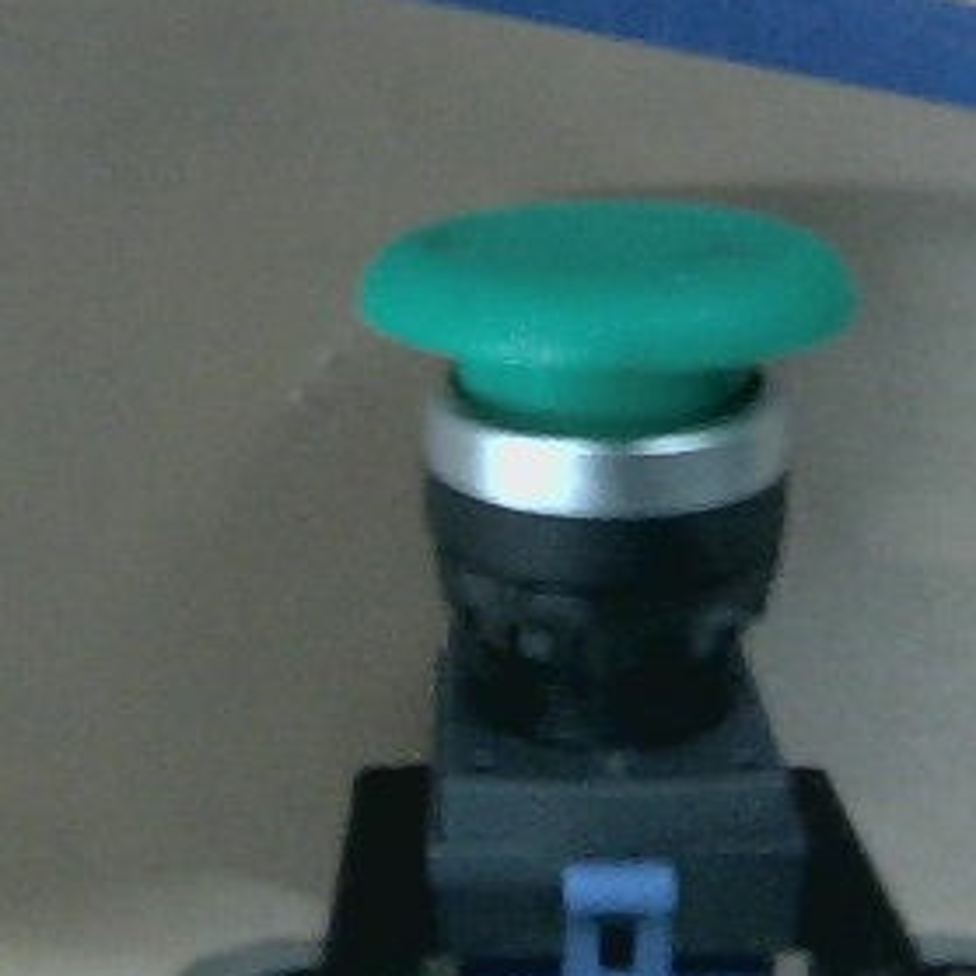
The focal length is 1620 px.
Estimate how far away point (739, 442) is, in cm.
13.1
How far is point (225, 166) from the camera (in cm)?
14.8
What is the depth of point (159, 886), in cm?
15.8
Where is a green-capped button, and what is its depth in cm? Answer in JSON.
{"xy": [610, 320], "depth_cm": 12.6}
